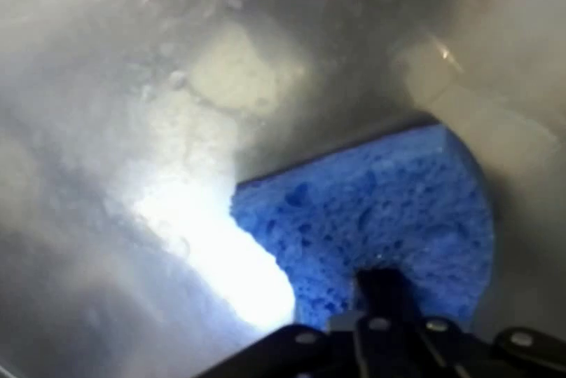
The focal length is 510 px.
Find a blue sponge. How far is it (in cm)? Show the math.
Location: (380, 207)
Endpoints: (288, 276), (490, 211)
Apparent span = √((490 - 288)² + (276 - 211)²) = 212 px
Physical span ≈ 6.3 cm
Distance from the camera = focal length × physical span / apparent span = 510 × 6.3 / 212 = 15.2 cm
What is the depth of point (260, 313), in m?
0.186
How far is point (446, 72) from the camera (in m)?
0.147
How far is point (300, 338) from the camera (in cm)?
11.9
